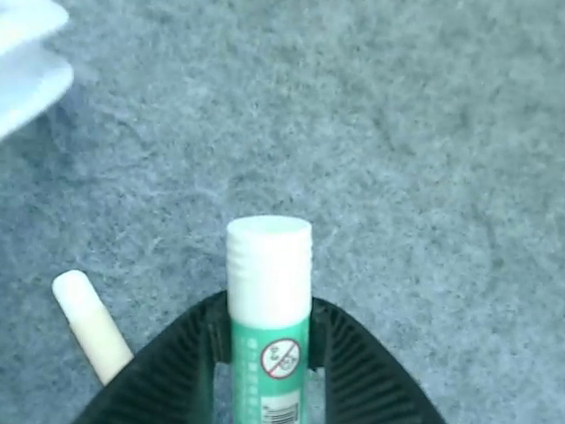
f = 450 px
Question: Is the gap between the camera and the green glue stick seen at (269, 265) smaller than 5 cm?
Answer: no

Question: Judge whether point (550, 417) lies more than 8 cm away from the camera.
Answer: yes

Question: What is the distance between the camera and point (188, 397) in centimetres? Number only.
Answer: 9.0

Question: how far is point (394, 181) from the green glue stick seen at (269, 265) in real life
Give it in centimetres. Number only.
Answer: 6.6

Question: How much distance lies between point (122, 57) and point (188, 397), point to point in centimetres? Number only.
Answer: 11.7

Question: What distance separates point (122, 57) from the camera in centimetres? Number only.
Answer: 15.6

